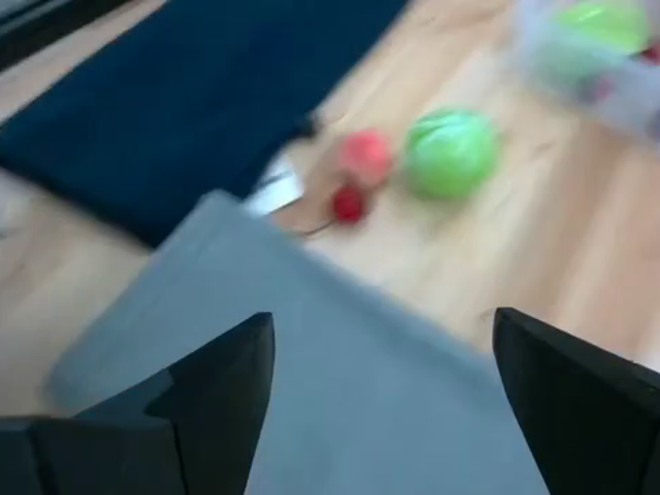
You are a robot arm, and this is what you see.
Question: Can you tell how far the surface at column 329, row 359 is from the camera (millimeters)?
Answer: Roughly 195 millimeters.

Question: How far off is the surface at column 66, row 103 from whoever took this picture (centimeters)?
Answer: Roughly 25.5 centimeters.

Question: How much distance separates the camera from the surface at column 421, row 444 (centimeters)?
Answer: Roughly 18.1 centimeters.

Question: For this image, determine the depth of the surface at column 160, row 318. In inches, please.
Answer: Roughly 7.7 inches.

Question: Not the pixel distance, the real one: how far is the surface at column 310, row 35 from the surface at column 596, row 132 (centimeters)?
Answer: Roughly 20.9 centimeters.

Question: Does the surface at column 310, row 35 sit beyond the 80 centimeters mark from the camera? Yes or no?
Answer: No.

